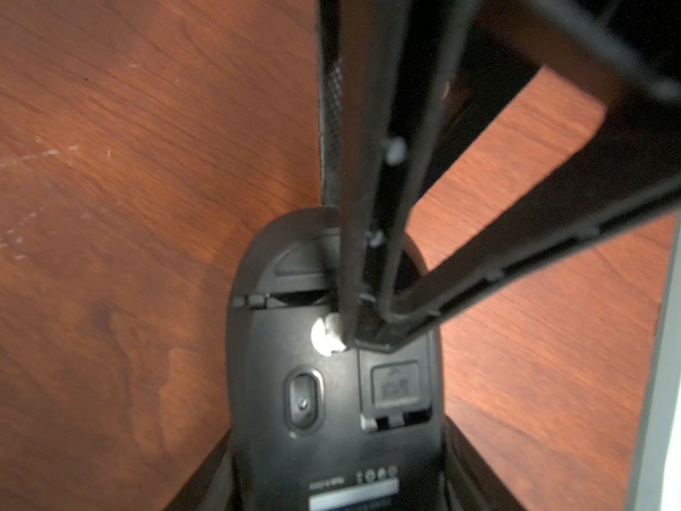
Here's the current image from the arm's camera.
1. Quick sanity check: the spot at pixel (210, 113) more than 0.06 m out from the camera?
yes
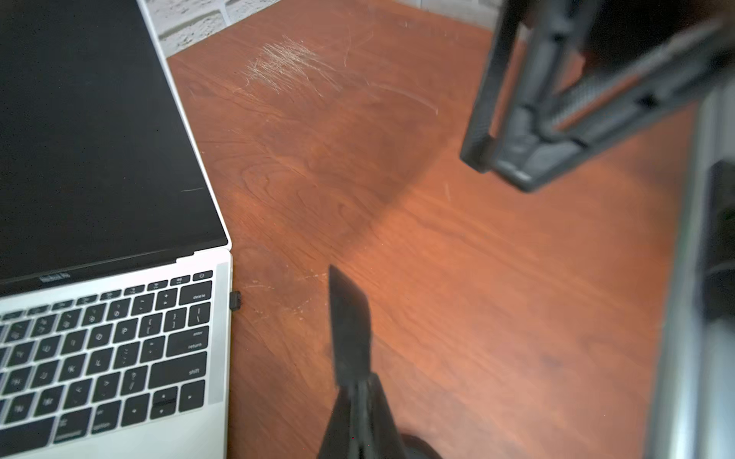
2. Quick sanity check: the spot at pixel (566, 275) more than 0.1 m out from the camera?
yes
